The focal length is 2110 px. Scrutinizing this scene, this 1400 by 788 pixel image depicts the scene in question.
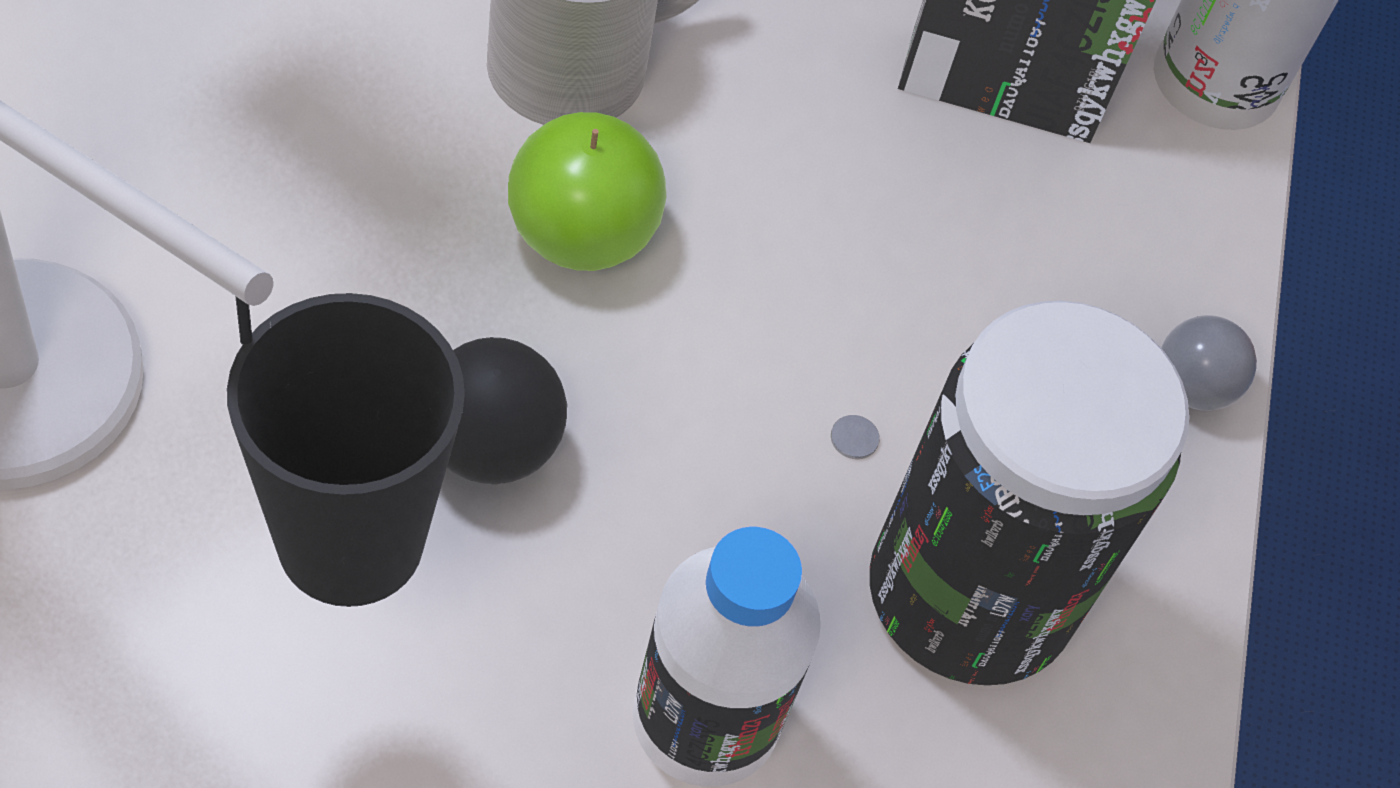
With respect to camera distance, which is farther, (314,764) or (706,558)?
(314,764)

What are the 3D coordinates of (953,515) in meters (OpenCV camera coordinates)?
(0.087, 0.042, 0.724)

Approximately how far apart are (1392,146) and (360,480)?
170.8cm

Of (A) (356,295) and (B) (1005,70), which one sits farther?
(B) (1005,70)

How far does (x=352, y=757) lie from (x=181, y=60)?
0.33 metres

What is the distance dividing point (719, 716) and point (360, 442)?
0.507 ft

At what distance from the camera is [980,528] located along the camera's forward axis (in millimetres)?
715

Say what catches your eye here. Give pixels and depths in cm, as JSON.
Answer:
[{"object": "cup", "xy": [347, 426], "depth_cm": 67.5}, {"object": "ball", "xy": [506, 411], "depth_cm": 78.7}]

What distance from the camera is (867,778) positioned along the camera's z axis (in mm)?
786

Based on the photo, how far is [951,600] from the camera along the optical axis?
0.76 m

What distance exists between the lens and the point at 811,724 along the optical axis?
0.79m

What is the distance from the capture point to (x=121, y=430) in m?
0.82

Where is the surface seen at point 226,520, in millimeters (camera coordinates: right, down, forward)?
(-181, 48, 807)

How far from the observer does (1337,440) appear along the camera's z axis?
6.461 feet

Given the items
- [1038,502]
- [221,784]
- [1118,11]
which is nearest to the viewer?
[1038,502]

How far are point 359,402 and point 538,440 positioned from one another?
140 mm

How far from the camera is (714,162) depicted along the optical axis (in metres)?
0.93

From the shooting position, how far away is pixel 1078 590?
29.19 inches
